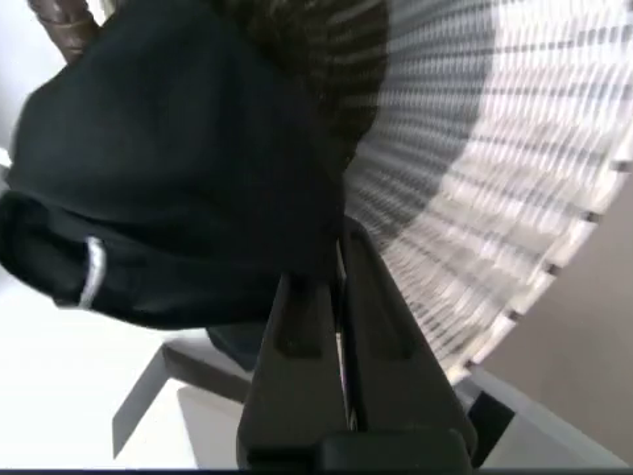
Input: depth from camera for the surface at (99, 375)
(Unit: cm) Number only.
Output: 62.1
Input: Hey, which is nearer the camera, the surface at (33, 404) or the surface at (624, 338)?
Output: surface at (33, 404)
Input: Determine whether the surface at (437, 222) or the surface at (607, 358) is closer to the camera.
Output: surface at (437, 222)
